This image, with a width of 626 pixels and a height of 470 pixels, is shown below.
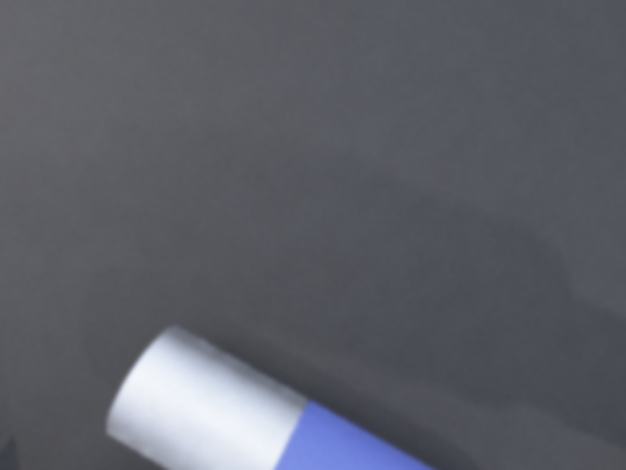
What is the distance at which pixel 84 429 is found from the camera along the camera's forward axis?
0.418 ft

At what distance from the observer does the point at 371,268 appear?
0.12m

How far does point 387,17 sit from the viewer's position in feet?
0.42

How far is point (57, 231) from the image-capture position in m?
0.13
